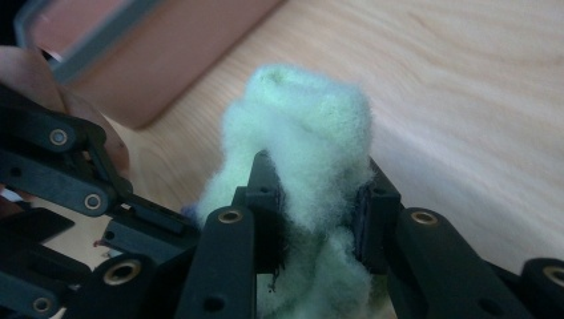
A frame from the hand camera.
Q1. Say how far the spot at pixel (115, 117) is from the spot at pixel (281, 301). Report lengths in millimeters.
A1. Looks like 233 millimeters.

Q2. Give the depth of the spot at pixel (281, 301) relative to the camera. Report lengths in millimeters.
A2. Estimated at 85 millimeters.

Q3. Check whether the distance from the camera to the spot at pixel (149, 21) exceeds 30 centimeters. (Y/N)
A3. N.

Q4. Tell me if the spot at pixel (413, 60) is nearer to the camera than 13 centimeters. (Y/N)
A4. N.

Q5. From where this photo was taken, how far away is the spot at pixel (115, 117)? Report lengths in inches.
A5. I'd say 9.8 inches.

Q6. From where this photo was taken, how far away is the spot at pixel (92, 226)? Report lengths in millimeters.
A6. About 235 millimeters from the camera.

